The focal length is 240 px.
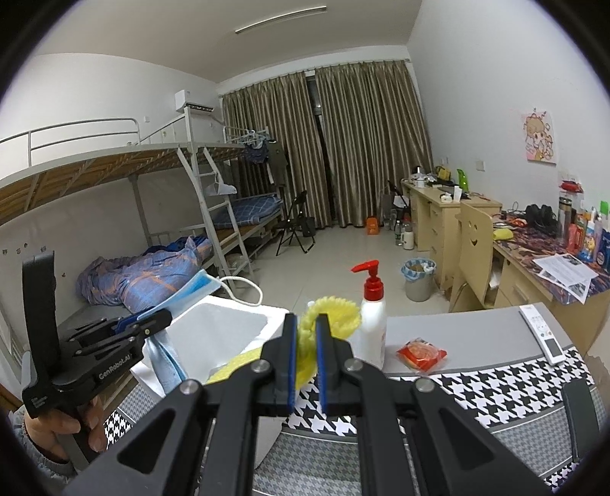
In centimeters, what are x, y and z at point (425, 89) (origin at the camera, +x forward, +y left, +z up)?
(235.5, -172.5, 245.4)

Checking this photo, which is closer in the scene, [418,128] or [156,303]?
[156,303]

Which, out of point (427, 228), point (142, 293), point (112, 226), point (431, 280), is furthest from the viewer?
point (427, 228)

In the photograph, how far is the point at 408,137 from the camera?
2.994 metres

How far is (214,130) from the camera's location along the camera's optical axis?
10.993ft

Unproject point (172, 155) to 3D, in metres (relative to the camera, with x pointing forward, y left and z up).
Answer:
(1.807, 1.264, 0.990)

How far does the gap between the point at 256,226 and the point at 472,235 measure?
2.476m

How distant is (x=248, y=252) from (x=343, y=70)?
3218 millimetres

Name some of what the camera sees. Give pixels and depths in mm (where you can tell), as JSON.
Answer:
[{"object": "dark phone", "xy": [579, 404]}, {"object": "yellow foam fruit net", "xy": [335, 311]}, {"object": "red snack packet", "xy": [421, 355], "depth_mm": 333}, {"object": "box", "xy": [229, 332], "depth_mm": 336}, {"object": "white remote", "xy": [541, 335]}, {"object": "houndstooth table cloth", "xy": [476, 396], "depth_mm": 239}]

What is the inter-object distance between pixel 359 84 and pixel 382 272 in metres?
2.913

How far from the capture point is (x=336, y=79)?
9.377 ft

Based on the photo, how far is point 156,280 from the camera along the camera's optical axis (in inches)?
48.83

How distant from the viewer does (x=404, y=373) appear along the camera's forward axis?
33.2 centimetres

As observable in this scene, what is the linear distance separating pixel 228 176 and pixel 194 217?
1180 mm

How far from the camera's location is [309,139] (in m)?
3.384

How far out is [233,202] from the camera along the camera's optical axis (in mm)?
3653

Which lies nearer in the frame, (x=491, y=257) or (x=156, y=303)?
(x=491, y=257)

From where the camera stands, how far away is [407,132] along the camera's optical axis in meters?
2.966
